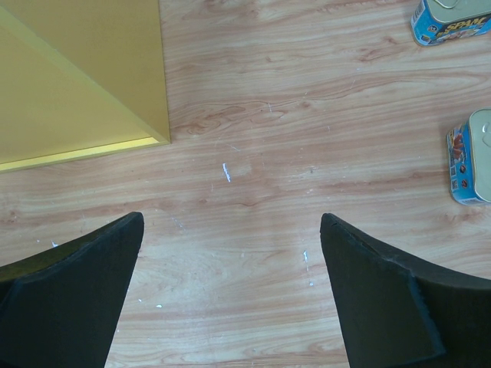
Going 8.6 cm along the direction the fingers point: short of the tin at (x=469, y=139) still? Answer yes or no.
Yes.
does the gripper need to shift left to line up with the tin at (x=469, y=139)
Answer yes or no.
No.
